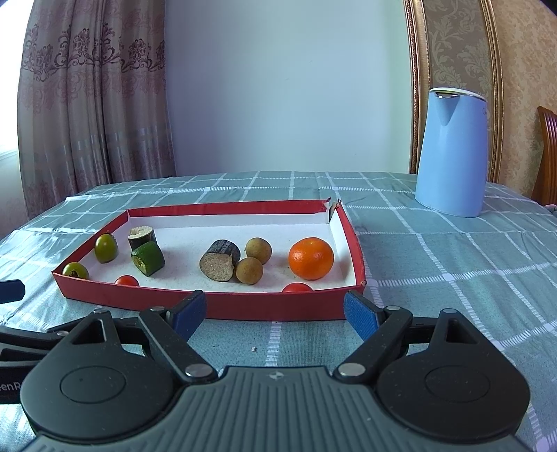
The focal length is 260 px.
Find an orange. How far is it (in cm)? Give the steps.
Location: (310, 256)
Edge pixels: (291, 248), (331, 268)
Apparent span = sqrt((331 - 291)**2 + (268 - 248)**2) = 45 px
Actual span ~ 4.3 cm
Depth = focal length * actual span / apparent span = 260 * 4.3 / 45 = 24.8 cm
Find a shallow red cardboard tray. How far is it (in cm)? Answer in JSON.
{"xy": [323, 303], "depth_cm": 19.0}
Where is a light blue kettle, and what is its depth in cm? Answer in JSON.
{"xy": [453, 159], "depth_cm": 36.8}
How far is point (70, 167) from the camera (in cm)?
78.9
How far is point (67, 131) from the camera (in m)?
0.735
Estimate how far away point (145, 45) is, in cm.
98.5
